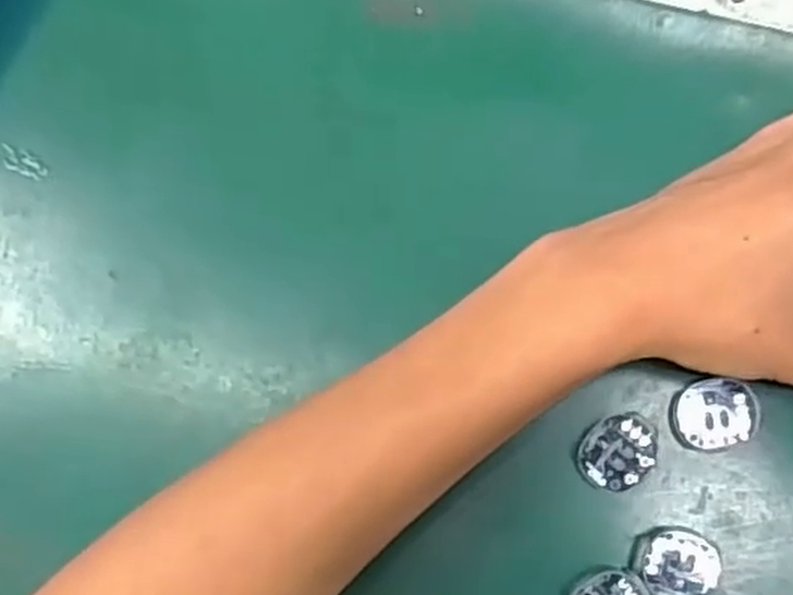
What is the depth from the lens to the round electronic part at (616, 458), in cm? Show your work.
Edges: (575, 452), (657, 452)
Physical size across the view: about 2.9 cm
Apparent size = 657 - 575 = 82 px
Focal length: about 860 px
Distance from the camera = focal length * physical size / apparent size = 860 * 2.9 / 82 = 30.4 cm
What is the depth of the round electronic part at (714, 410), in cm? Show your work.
Edges: (668, 415), (759, 415)
Physical size across the view: about 3.2 cm
Apparent size = 759 - 668 = 91 px
Distance from the camera = focal length * physical size / apparent size = 860 * 3.2 / 91 = 30.2 cm
